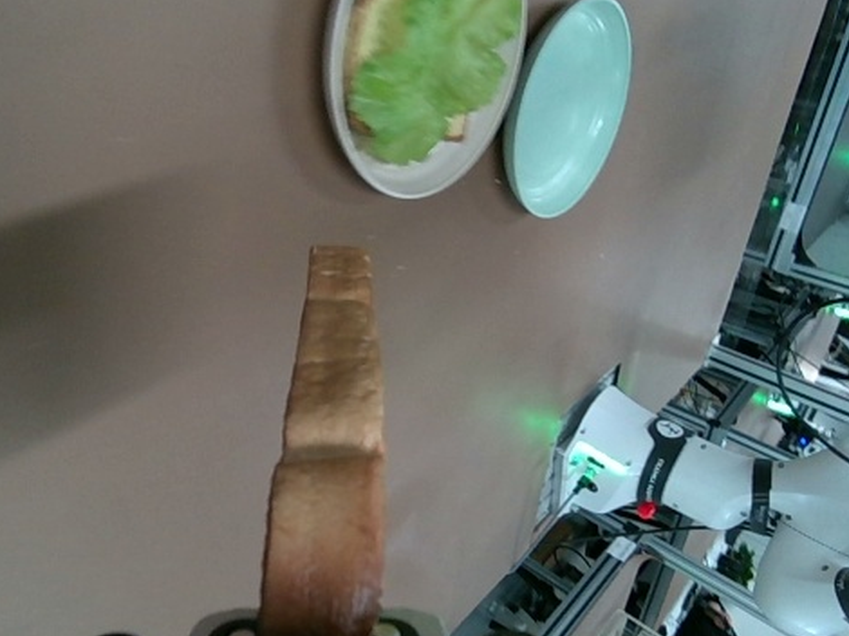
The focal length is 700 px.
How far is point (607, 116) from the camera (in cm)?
71.6
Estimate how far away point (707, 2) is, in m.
0.867
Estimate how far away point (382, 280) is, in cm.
55.9
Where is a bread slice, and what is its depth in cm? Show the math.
Location: (326, 501)
Opposite edges: (272, 488), (383, 497)
Size in the image = sqrt((383 - 272)**2 + (497 - 488)**2) = 111 px
True size ~ 1.9 cm
Depth = focal length * true size / size in the image = 700 * 1.9 / 111 = 12.0 cm
